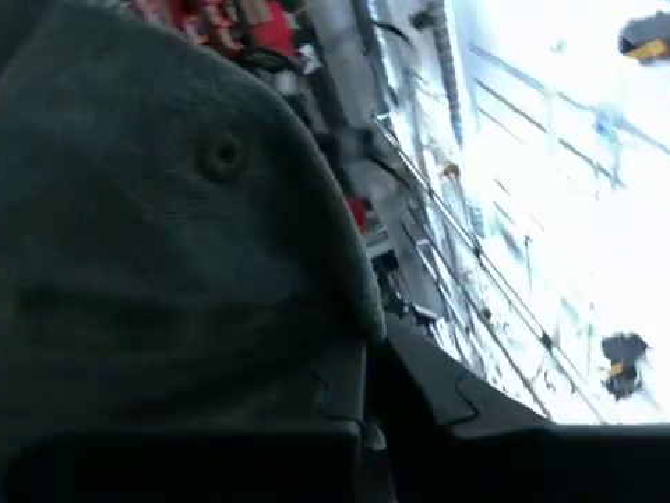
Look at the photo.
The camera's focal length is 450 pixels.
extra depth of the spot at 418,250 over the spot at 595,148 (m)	1.9
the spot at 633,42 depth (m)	2.2
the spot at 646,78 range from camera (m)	2.5
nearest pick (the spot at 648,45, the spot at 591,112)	spot at 648,45
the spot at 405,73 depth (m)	4.6
